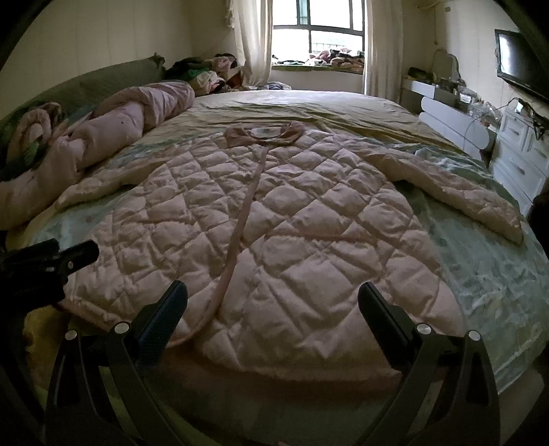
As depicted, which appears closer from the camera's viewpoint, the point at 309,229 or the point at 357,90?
the point at 309,229

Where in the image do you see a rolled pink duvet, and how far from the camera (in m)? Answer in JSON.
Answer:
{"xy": [113, 126], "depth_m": 0.634}

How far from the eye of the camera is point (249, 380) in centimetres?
14.3

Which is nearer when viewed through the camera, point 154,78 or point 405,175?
point 405,175

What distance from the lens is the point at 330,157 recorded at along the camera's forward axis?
424 mm

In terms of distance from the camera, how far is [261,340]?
0.523ft

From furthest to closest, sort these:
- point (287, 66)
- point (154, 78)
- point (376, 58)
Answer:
point (287, 66) → point (376, 58) → point (154, 78)

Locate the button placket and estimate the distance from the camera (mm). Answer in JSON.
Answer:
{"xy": [240, 223], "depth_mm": 279}

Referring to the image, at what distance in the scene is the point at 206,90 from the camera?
161.6 centimetres

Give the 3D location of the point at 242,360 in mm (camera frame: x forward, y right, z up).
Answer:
(150, -26, -113)

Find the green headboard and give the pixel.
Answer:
(102, 79)

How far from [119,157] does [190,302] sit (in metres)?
0.791

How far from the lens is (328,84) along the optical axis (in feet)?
7.231

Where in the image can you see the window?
[318, 34]

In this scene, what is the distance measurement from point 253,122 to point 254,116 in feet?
0.333

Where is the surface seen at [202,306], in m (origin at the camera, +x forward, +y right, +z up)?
(0.185, -0.068, -0.077)

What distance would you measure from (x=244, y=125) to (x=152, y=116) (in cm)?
57.2

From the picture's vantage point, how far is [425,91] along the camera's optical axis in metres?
1.387

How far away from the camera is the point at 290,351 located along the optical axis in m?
0.150

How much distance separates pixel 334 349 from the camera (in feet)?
0.477

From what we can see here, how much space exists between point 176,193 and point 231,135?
0.906 ft
